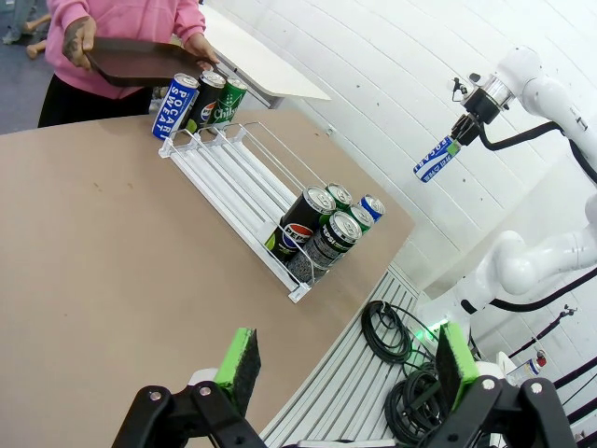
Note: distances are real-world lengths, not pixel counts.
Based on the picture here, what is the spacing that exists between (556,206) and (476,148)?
0.575 meters

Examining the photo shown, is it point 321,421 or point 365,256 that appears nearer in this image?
point 321,421

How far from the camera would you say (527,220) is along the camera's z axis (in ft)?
5.219

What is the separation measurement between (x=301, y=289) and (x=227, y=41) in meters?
1.340

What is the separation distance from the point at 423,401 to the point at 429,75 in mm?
1670

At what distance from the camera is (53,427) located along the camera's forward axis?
0.228 m

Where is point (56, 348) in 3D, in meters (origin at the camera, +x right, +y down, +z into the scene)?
(-0.263, 0.131, 0.284)

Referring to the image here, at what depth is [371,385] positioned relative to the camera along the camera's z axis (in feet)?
2.322

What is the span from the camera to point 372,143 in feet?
6.511

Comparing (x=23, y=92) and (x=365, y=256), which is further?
(x=23, y=92)

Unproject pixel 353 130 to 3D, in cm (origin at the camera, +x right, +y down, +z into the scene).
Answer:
(34.2, -60.8, 202.5)

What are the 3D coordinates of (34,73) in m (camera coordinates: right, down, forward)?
(-2.031, -1.190, 1.815)

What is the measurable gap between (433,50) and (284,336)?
179.3 cm

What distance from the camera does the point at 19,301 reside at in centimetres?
28.5

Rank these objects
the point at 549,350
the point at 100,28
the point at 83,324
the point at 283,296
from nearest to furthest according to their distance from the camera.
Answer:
the point at 83,324
the point at 283,296
the point at 100,28
the point at 549,350

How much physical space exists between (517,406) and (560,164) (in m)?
1.935

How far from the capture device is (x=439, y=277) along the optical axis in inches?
79.44

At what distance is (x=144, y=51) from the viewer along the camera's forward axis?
70.4 centimetres

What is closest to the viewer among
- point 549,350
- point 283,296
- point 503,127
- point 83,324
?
point 83,324

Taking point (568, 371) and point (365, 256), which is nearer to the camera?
point (365, 256)

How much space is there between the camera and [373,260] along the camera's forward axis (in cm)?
77.6

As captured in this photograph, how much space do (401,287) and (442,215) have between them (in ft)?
3.328

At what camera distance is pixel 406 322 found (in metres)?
0.935
